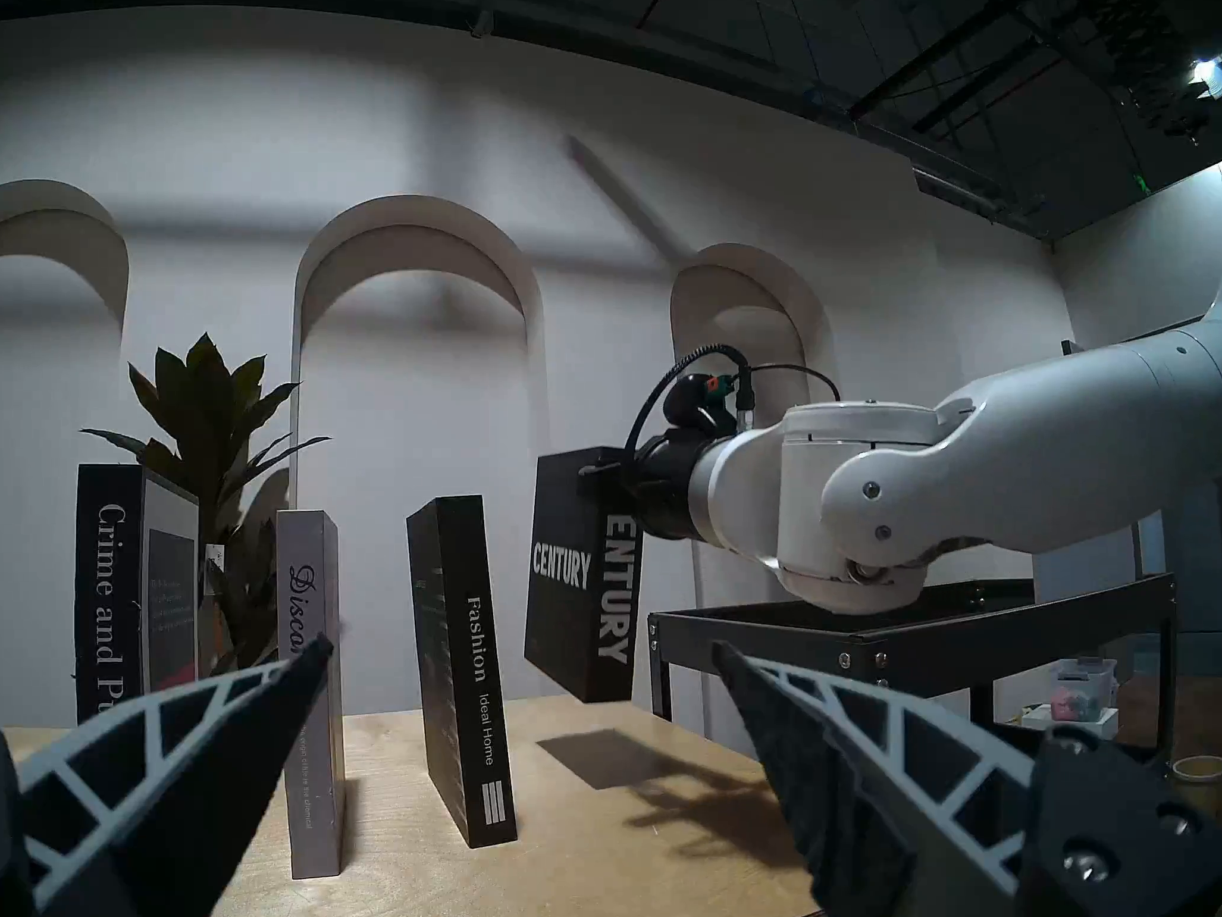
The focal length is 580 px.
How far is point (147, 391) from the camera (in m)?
1.275
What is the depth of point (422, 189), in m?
1.865
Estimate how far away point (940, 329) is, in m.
2.537
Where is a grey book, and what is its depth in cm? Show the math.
Position in the image: (305, 531)
Endpoints: (305, 510), (316, 876)
Apparent size = sqrt((316 - 305)^2 + (876 - 510)^2) = 366 px
Physical size ≈ 23.8 cm
Distance = focal length * physical size / apparent size = 580 * 23.8 / 366 = 37.7 cm
